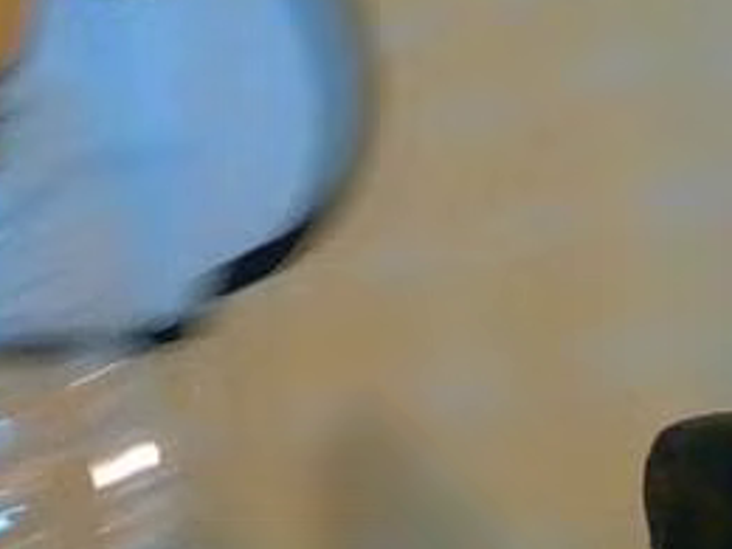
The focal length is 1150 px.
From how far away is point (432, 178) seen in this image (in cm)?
21.9

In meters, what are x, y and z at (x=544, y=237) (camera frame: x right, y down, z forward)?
(0.030, -0.006, 0.201)

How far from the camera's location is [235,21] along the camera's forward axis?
26.8 centimetres

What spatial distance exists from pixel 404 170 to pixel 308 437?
59 millimetres

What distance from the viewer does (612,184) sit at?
8.01 inches

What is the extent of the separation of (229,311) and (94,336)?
3.0 cm

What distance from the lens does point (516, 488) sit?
0.575ft

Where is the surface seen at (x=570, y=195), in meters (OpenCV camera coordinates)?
(0.035, -0.013, 0.205)

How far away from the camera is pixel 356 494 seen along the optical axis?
18.4cm

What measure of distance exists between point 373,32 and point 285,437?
3.87 inches

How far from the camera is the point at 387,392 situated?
19.3 centimetres

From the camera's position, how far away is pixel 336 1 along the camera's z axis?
0.855ft

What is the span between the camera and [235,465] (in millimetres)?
195

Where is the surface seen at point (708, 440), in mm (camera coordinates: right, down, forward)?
(28, 14, 99)

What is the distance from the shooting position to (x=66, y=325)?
0.227 meters
